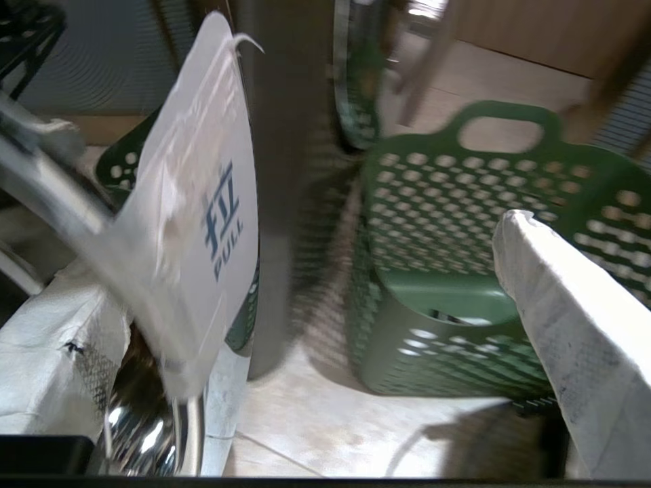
Of the two, the spot at pixel column 638, row 226 and the spot at pixel column 306, row 409, the one nearest the camera is the spot at pixel column 638, row 226.
Of the two, the spot at pixel column 528, row 362 and the spot at pixel column 470, row 454, the one nearest the camera is the spot at pixel column 528, row 362.
The spot at pixel column 561, row 202 sits 24.2 in from the camera.
Judging by eye, the spot at pixel column 397, row 457 is 24.8 in from the camera.
From where the picture was taken, the spot at pixel column 611, row 253 is about 23.0 in away.
